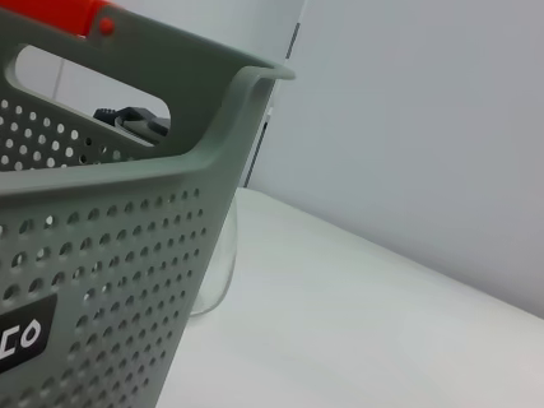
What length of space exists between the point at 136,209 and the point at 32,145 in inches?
7.43

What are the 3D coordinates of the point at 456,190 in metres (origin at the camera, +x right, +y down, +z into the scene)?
(0.201, -0.015, 0.869)

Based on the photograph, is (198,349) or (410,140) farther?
(410,140)

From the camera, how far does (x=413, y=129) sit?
875mm

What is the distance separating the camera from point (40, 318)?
236mm

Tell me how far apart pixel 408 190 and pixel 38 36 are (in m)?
0.551

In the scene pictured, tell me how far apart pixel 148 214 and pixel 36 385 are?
68 millimetres

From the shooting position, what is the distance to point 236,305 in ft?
1.891

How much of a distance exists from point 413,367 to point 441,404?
4.8cm

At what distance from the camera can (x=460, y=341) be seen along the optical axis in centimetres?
67.2

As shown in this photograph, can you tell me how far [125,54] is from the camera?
1.318 ft

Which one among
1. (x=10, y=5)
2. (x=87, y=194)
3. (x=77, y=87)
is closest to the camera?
(x=87, y=194)

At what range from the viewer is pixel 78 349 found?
267 millimetres

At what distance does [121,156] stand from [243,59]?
0.089 metres

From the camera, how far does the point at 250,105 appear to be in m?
0.303

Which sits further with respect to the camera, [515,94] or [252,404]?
[515,94]

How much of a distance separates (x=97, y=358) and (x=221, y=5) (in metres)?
0.513

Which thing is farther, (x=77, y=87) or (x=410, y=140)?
(x=410, y=140)

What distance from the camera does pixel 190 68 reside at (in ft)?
1.264

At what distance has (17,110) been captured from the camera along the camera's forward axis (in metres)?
0.430

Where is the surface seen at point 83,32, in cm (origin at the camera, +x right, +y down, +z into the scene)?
(-10.2, -9.3, 41.1)

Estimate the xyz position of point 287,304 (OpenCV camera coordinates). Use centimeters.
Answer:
(1.2, 7.8, 61.6)

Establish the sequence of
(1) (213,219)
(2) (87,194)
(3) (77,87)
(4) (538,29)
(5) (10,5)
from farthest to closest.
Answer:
(4) (538,29), (3) (77,87), (5) (10,5), (1) (213,219), (2) (87,194)
